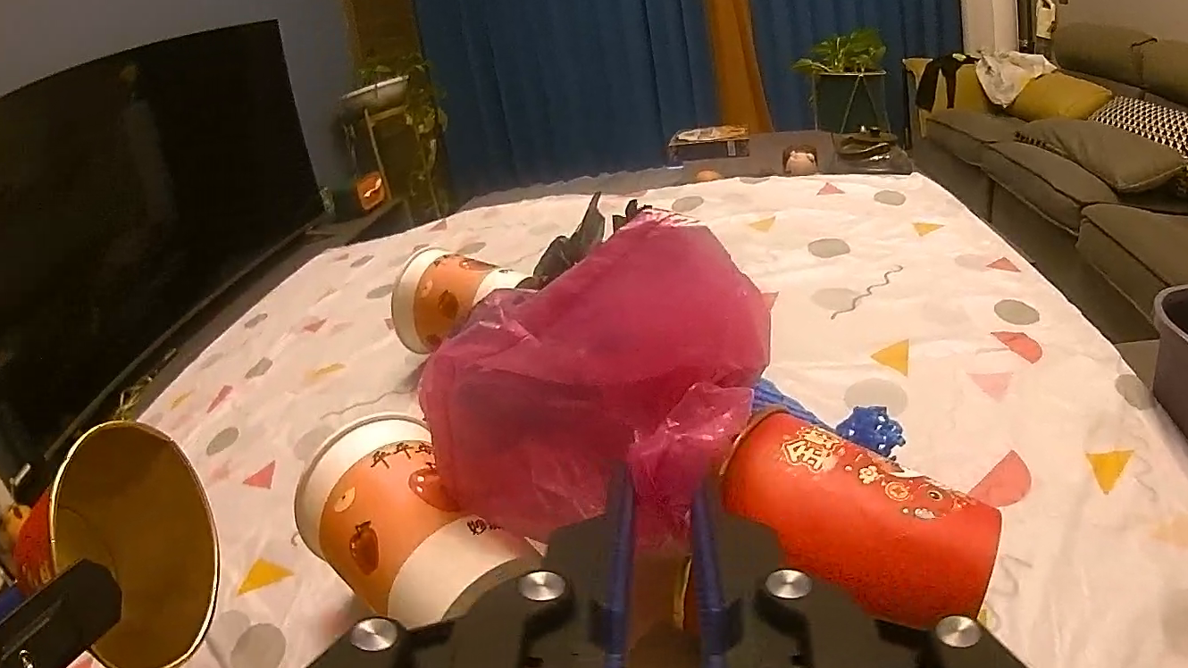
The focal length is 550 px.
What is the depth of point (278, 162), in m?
1.52
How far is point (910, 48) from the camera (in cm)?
264.0
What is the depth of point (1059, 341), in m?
0.27
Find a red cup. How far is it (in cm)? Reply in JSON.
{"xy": [859, 521], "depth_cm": 13.3}
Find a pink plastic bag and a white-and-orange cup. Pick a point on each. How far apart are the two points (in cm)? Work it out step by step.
Pink plastic bag: pixel (636, 361), depth ~ 13.2 cm
White-and-orange cup: pixel (378, 513), depth ~ 15.2 cm
Gap in the image plane ~ 9.7 cm
Depth gap = 15.2 - 13.2 = 2.0 cm
Distance = sqrt(gap in the image plane**2 + depth gap**2) = sqrt(9.7**2 + 2.0**2) = 9.9 cm
